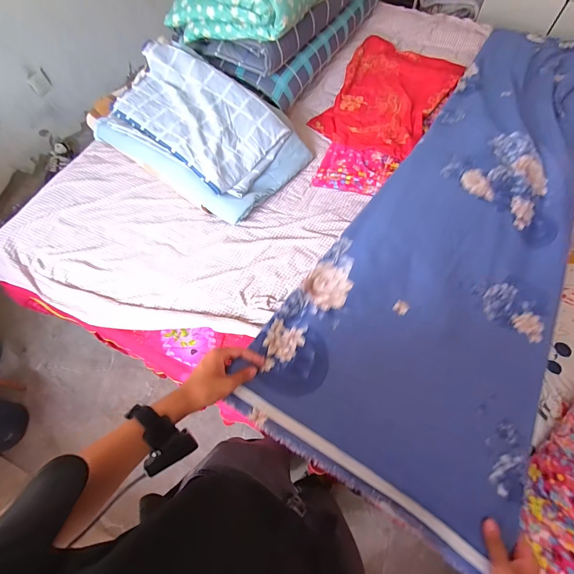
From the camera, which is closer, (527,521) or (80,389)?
(527,521)

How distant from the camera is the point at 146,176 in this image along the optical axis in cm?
119.6

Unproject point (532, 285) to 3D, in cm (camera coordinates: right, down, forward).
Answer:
(51.8, -0.4, 70.1)

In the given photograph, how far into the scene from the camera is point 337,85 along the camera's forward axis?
1.353 metres

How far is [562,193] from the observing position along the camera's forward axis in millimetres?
829

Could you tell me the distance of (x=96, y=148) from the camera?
1232 millimetres

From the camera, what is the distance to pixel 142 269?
107.4cm

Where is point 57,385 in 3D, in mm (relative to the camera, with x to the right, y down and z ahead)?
(-955, 409, 1384)

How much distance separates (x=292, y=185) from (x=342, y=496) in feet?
3.631

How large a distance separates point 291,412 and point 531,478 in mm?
567

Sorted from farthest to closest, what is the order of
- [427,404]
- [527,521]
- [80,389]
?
[80,389] > [527,521] > [427,404]

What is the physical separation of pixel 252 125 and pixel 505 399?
1020 millimetres

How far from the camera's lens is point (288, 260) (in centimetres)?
106.9

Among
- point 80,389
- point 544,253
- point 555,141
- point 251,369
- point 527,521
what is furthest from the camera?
point 80,389

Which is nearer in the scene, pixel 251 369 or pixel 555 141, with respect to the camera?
pixel 251 369

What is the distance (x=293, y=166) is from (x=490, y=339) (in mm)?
829

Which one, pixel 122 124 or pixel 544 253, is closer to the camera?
pixel 544 253

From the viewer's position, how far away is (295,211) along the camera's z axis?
1.145 metres

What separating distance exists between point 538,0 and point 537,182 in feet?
4.995

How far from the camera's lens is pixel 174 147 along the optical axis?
3.462ft

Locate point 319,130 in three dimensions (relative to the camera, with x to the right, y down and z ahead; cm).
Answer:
(12.5, -60.3, 128.5)

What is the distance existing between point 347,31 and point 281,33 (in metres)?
0.508

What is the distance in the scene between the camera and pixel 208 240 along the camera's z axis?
1.095 m
